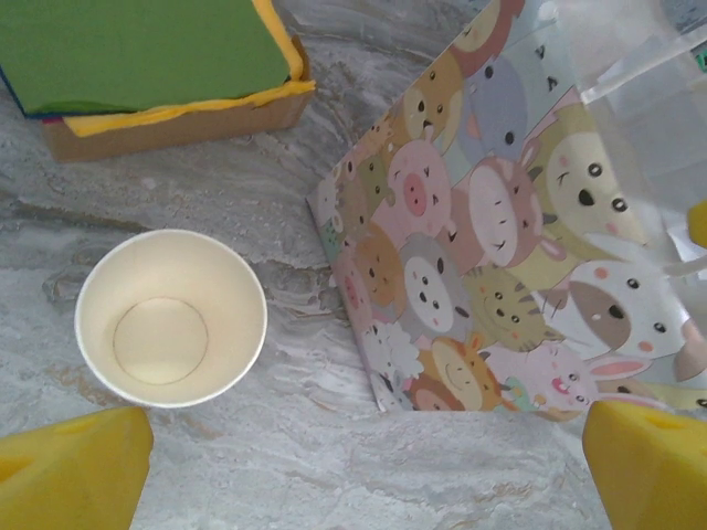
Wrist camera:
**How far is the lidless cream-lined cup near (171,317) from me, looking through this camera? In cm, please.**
Looks like 30.7 centimeters.

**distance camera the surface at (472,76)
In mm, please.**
Close to 220 millimeters.

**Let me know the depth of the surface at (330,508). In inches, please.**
13.6 inches from the camera.

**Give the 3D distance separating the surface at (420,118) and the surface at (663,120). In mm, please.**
About 152 millimeters apart.

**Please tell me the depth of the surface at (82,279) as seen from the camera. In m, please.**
Roughly 0.308 meters.

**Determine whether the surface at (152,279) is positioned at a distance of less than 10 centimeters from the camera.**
No

